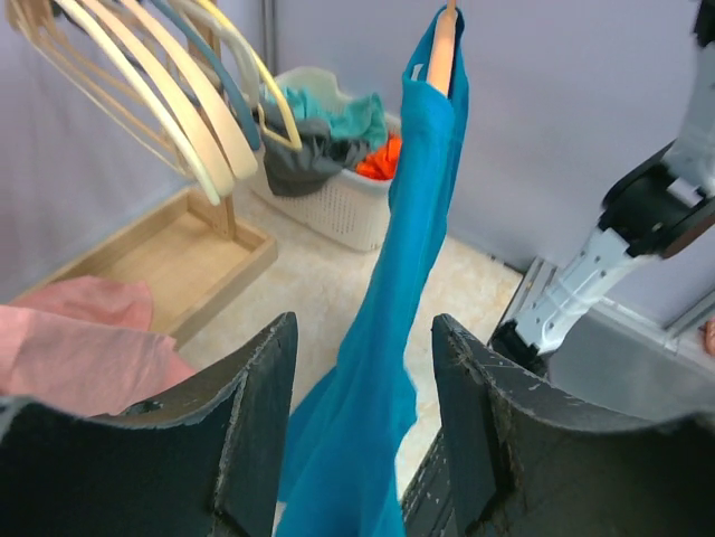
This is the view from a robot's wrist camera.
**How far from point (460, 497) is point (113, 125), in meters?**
0.89 meters

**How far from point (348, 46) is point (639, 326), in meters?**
0.83 meters

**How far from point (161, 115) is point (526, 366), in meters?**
0.55 meters

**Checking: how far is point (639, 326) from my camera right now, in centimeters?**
86 centimeters

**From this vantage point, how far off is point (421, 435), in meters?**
0.68 meters

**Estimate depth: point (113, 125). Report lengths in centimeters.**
79 centimeters

